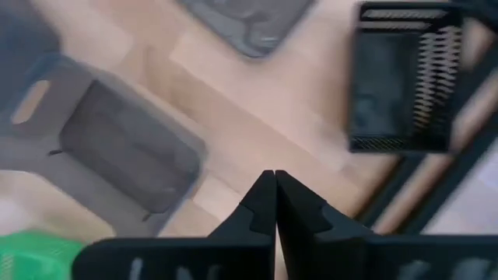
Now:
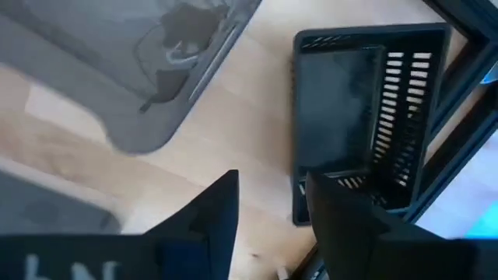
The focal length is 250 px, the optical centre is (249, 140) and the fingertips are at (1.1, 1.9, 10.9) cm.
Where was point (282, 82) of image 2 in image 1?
[341, 53]
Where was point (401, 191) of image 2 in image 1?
[437, 139]
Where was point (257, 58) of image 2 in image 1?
[321, 32]
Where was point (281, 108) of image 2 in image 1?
[340, 74]
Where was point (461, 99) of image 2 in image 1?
[491, 72]
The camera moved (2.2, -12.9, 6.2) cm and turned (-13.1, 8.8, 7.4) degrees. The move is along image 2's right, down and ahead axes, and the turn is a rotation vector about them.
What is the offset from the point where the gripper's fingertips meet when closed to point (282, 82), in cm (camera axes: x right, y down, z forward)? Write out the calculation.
In image 1: (341, 53)
Lens distortion: small
Corrected for the turn = (341, 53) rotated by (13.1, -8.8, -7.4) degrees = (291, -22)
Parallax in y = -22 − 82 = -104 px
Pixels from centre = -22 − 140 = -162 px
Depth = (focal length × move down − pixels from centre × move ahead) ÷ parallax = (250 × (-12.9) − (-162) × 6.2) ÷ (-104) = (-3225 − (-1004.4)) ÷ (-104) = -2220.6 ÷ (-104) = 21.4 cm
Right of the camera = (x − centre x) × depth ÷ focal length = (282 − 249) × 21.4 ÷ 250 = 2.8 cm
Down from the camera = (y − centre y) × depth ÷ focal length = (82 − 140) × 21.4 ÷ 250 = -5.0 cm
From the fingertips = (right, down, depth) − fingertips = (2.8, -5.0, 21.4) − (1.1, 1.9, 10.9) = (1.7, -6.9, 10.5) cm
If I closed now, would that point be between the fingertips? no
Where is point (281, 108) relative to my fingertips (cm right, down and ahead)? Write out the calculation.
In image 1: (340, 74)
Lens distortion: small
Corrected for the turn = (340, 74) rotated by (13.1, -8.8, -7.4) degrees = (292, 2)
Parallax in y = 2 − 108 = -106 px
Pixels from centre = 2 − 140 = -138 px
Depth = (focal length × move down − pixels from centre × move ahead) ÷ parallax = (250 × (-12.9) − (-138) × 6.2) ÷ (-106) = (-3225 − (-855.6)) ÷ (-106) = -2369.4 ÷ (-106) = 22.4 cm
Right of the camera = (x − centre x) × depth ÷ focal length = (281 − 249) × 22.4 ÷ 250 = 2.9 cm
Down from the camera = (y − centre y) × depth ÷ focal length = (108 − 140) × 22.4 ÷ 250 = -2.9 cm
From the fingertips = (right, down, depth) − fingertips = (2.9, -2.9, 22.4) − (1.1, 1.9, 10.9) = (1.8, -4.8, 11.5) cm
If I closed now, would that point be between the fingertips? no
